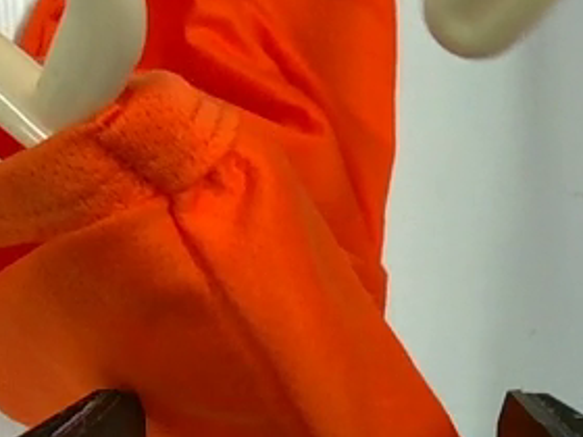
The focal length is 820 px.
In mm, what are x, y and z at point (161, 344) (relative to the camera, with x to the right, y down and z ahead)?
(-20, 19, 124)

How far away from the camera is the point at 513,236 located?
0.539 meters

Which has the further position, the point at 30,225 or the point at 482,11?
the point at 30,225

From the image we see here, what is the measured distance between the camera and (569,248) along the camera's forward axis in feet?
1.839

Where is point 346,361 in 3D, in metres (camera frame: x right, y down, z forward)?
(0.008, 0.021, 0.121)

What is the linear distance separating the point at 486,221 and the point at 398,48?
0.123 m

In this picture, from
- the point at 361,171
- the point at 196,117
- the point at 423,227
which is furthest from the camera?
the point at 423,227

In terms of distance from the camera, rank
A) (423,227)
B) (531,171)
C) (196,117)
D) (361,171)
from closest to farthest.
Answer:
1. (196,117)
2. (361,171)
3. (423,227)
4. (531,171)

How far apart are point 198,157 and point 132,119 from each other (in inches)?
0.40

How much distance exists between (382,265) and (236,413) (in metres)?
0.369

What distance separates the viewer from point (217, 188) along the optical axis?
0.113 metres

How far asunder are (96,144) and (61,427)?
0.042m

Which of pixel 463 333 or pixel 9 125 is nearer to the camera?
pixel 9 125

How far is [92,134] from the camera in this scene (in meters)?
0.106

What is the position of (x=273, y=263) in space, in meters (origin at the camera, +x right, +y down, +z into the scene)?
(-0.002, 0.006, 0.116)

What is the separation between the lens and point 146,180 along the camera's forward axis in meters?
0.109

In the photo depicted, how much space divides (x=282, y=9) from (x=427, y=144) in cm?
13.0

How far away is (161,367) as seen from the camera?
12.7cm

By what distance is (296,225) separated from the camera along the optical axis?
12.0cm

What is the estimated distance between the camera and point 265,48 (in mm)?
428

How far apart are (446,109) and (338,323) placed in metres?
0.414

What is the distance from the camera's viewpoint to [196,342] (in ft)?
0.392

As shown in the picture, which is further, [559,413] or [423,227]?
[423,227]
